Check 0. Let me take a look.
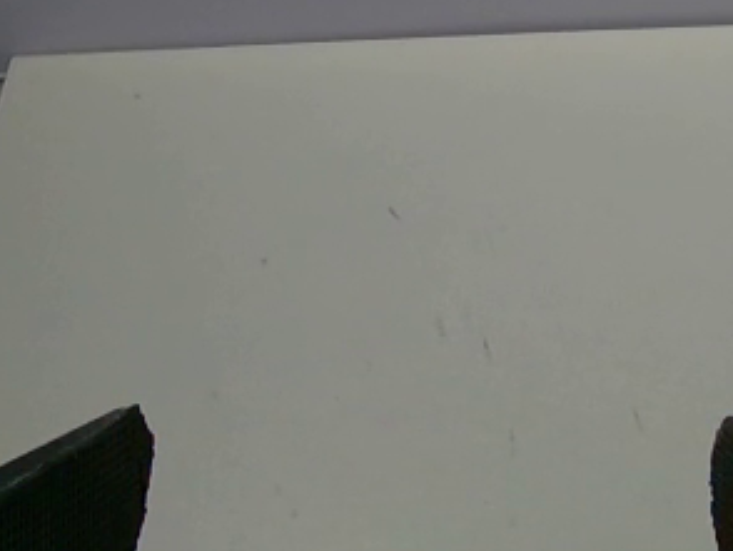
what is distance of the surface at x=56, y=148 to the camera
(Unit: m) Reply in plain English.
The distance from the camera to the surface at x=56, y=148 is 0.630 m.

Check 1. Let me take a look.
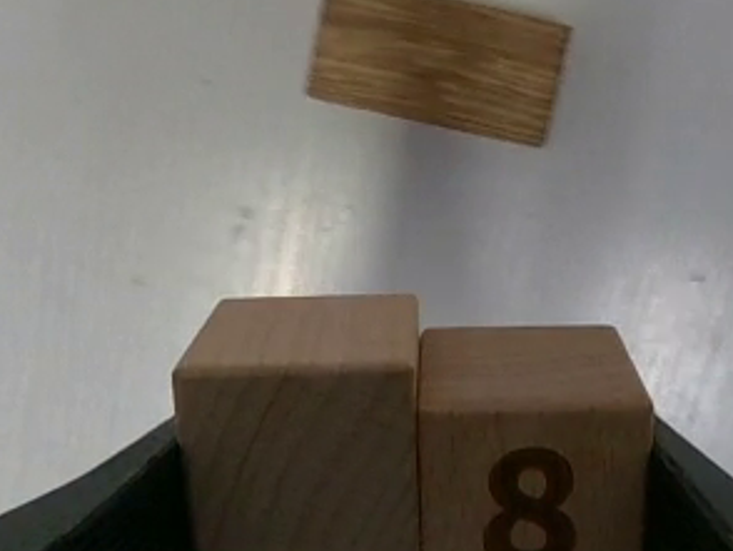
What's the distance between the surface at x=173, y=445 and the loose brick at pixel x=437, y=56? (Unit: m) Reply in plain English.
The real-world distance between the surface at x=173, y=445 and the loose brick at pixel x=437, y=56 is approximately 0.137 m.

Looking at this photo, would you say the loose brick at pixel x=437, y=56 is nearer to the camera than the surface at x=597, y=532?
No.

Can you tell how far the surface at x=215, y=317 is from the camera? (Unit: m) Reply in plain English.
Seen from the camera, the surface at x=215, y=317 lies at a depth of 0.143 m.

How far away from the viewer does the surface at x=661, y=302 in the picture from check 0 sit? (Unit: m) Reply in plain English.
The distance from the camera to the surface at x=661, y=302 in the picture from check 0 is 0.520 m.

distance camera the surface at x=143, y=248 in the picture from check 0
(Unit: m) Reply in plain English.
The camera is separated from the surface at x=143, y=248 in the picture from check 0 by 0.572 m.

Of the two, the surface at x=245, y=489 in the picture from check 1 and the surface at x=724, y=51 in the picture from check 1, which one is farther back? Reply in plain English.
Between the surface at x=245, y=489 in the picture from check 1 and the surface at x=724, y=51 in the picture from check 1, the greater distance from the camera belongs to the surface at x=724, y=51 in the picture from check 1.

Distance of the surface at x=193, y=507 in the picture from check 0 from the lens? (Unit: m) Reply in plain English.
Along the camera's viewing axis, the surface at x=193, y=507 in the picture from check 0 is 0.465 m out.

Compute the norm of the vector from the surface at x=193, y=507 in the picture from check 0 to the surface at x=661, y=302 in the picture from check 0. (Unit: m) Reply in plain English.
The segment joining the surface at x=193, y=507 in the picture from check 0 and the surface at x=661, y=302 in the picture from check 0 has a length of 0.266 m.

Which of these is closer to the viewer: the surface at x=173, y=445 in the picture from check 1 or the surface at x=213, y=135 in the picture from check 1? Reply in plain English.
Of the surface at x=213, y=135 in the picture from check 1 and the surface at x=173, y=445 in the picture from check 1, the one nearer the lens is the surface at x=173, y=445 in the picture from check 1.

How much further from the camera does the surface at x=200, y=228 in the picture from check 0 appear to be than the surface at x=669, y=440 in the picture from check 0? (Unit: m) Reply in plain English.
The camera's distance to the surface at x=200, y=228 in the picture from check 0 is greater than its distance to the surface at x=669, y=440 in the picture from check 0 by 0.112 m.

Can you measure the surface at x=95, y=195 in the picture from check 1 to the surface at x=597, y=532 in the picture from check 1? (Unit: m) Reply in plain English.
The distance separating the surface at x=95, y=195 in the picture from check 1 and the surface at x=597, y=532 in the picture from check 1 is roughly 0.179 m.

